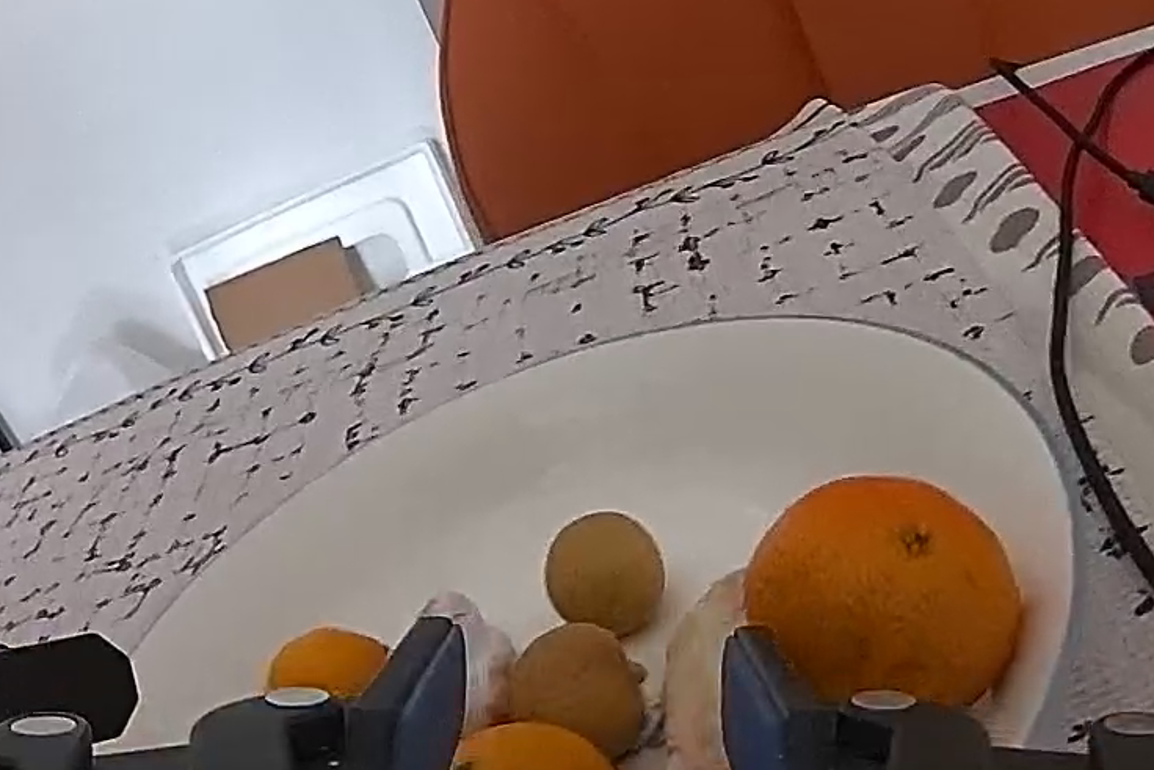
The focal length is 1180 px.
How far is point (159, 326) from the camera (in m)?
1.851
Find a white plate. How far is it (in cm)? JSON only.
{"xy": [706, 425], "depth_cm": 27.4}
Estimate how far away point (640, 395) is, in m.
0.286
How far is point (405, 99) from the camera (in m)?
1.702
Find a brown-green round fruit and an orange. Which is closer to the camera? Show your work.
Brown-green round fruit: pixel (601, 566), depth ≈ 24.3 cm
Orange: pixel (880, 581), depth ≈ 16.4 cm
Depths: 16.4 < 24.3
Closer: orange
